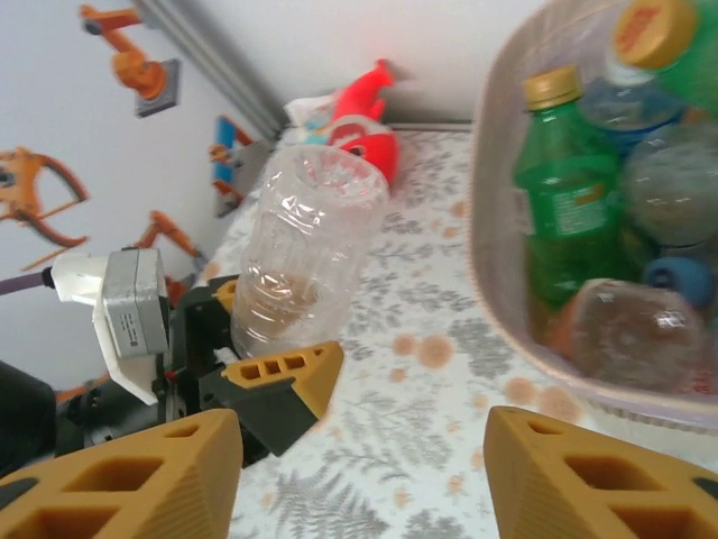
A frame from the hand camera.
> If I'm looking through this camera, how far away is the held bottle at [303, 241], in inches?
I'd say 9.1 inches.
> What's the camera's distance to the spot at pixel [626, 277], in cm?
I'd say 28.0 centimetres.
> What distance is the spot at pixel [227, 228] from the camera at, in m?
0.930 metres from the camera.
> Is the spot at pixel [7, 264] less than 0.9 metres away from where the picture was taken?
Yes
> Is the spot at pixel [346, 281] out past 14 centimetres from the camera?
Yes
